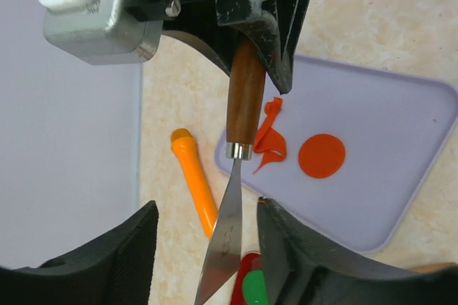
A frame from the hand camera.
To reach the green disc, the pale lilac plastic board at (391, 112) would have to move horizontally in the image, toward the left.
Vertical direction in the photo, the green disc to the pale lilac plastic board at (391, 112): up.
